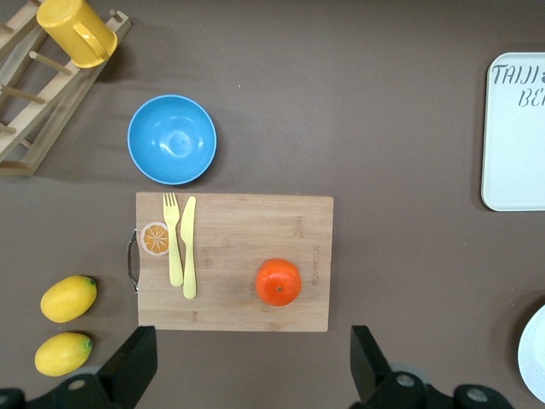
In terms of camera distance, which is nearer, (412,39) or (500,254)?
(412,39)

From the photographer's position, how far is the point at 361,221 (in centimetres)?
57.3

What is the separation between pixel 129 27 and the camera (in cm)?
52.8

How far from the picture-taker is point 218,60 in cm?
54.0

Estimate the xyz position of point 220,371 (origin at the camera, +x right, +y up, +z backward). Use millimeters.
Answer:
(-99, -293, -591)

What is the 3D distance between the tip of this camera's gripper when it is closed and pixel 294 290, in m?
0.355

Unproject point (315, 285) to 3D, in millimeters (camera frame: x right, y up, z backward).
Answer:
(69, -132, -565)

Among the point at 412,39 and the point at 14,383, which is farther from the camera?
the point at 14,383

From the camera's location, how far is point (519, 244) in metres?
0.585

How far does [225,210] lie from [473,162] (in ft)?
1.426

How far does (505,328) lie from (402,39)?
0.546m

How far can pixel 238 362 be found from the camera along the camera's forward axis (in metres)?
0.590

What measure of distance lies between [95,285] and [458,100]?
0.697 meters

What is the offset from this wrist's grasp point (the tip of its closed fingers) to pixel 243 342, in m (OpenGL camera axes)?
(-0.047, -0.178, -0.423)

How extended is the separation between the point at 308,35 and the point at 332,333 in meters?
0.514

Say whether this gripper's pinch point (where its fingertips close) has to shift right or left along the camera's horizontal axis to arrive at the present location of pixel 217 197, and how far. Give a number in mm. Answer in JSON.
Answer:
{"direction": "left", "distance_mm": 85}

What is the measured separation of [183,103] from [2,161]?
0.953ft

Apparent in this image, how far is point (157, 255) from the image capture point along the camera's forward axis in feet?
1.802

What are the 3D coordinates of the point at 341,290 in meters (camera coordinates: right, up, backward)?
(0.118, -0.147, -0.584)

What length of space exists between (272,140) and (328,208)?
0.147 m

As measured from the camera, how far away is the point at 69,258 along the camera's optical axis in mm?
564

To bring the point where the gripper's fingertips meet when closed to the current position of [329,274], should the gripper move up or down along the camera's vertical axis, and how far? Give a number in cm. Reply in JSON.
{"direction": "down", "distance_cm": 5.2}

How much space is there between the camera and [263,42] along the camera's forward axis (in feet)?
1.768

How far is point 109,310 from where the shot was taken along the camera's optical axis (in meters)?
0.575
